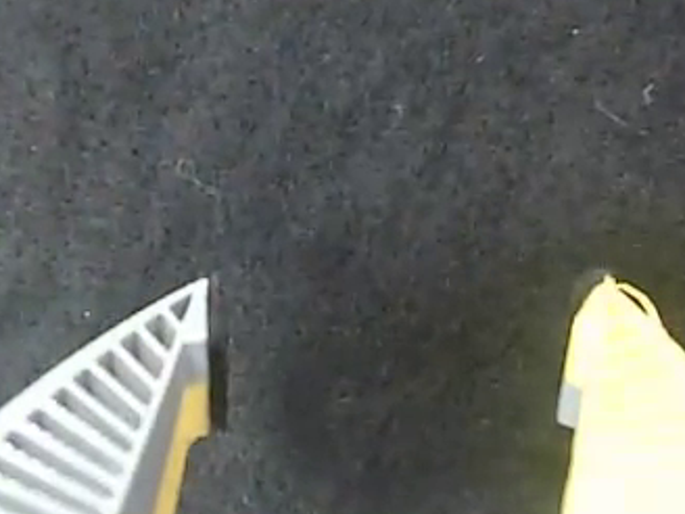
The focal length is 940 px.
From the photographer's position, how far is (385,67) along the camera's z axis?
14.2 centimetres

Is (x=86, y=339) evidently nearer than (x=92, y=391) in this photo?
No

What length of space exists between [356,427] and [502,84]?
5.6 cm

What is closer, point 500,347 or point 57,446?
point 57,446

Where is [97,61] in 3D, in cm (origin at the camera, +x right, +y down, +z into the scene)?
(-3.8, -3.0, 14.4)

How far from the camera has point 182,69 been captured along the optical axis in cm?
14.3

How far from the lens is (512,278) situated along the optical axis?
0.14m

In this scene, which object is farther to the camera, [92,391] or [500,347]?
[500,347]

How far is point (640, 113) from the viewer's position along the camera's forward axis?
0.461 feet

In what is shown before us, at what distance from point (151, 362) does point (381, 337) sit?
0.04m

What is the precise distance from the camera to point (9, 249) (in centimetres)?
14.6

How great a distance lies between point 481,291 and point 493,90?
3.0cm

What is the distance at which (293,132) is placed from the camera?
143mm

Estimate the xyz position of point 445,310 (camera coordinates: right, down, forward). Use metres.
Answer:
(0.015, 0.008, 0.143)

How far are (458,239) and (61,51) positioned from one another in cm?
6.8

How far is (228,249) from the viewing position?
0.473ft

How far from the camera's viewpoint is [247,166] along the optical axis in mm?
144

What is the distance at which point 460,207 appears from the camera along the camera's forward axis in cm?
14.2

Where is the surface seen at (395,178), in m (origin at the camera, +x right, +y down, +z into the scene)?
(0.008, -0.012, 0.143)

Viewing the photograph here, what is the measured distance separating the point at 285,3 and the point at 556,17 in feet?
0.13

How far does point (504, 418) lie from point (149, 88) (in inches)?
2.88
